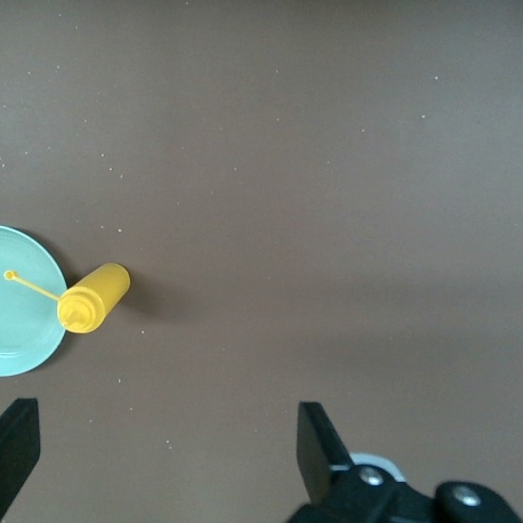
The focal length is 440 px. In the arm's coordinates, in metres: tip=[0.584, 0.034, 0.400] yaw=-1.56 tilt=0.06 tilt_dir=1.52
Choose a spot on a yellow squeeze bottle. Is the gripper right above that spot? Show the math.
Yellow squeeze bottle: pixel (86, 303)
Going straight down, the gripper lands at: (208, 262)
Gap right in the picture ~ -0.113 m
Gap up in the picture ~ -0.019 m
Picture right, in the arm's axes = (cos(yaw), sin(yaw)) = (cos(-1.56), sin(-1.56)) = (0.011, -1.000)
Picture up, in the arm's axes = (-sin(yaw), cos(yaw)) = (1.000, 0.011)
Move = gap right * picture right + gap up * picture up = -0.113 * (0.011, -1.000) + (-0.019) * (1.000, 0.011) = (-0.020, 0.113) m
New position = tip + move = (0.584, 0.034) + (-0.020, 0.113) = (0.564, 0.147) m
Distance to move = sqrt((-0.020)**2 + 0.113**2) = 0.115 m
Lined up (within 0.02 m)? 0.115 >= 0.02, so no
